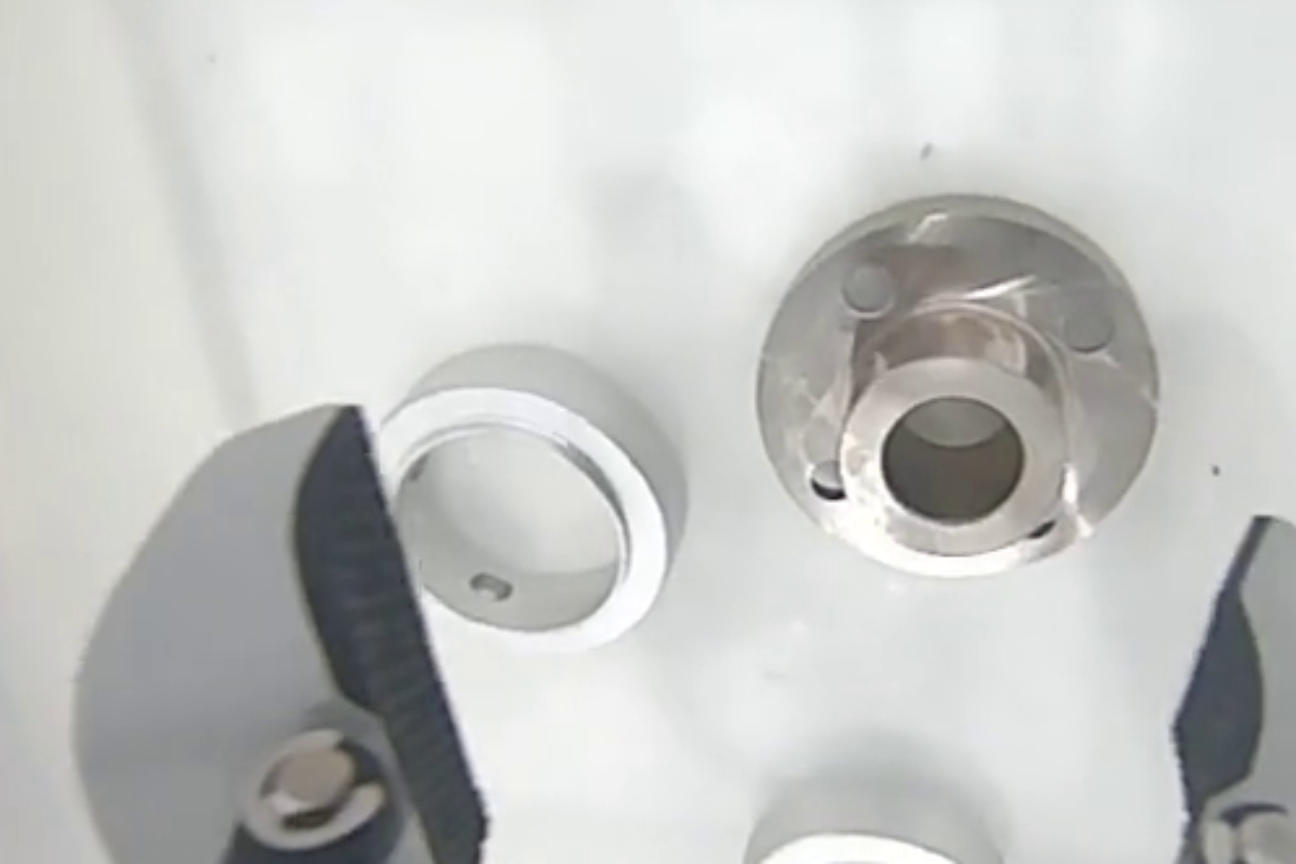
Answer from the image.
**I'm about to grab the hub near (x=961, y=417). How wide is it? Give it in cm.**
5.1 centimeters

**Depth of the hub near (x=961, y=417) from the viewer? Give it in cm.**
16.1 centimeters

